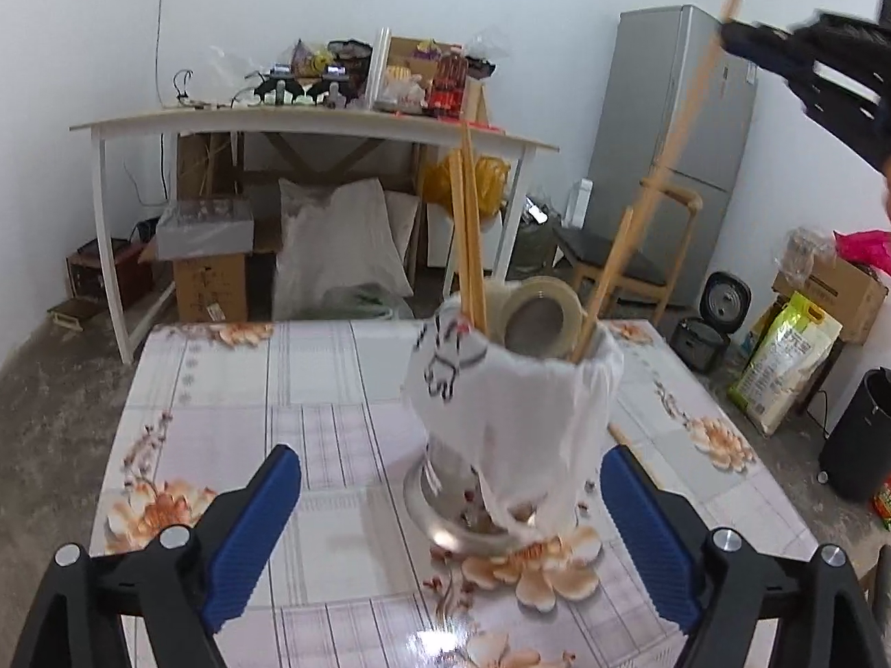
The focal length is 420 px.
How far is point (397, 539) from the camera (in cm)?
27.8
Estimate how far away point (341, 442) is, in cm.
34.8
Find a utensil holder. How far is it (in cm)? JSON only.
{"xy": [514, 423], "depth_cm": 20.3}
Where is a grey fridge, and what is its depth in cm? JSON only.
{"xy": [640, 98], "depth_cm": 170.4}
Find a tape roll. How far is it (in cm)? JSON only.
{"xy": [542, 320], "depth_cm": 25.3}
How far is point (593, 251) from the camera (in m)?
1.272
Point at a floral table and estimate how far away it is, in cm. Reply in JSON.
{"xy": [281, 402], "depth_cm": 37.5}
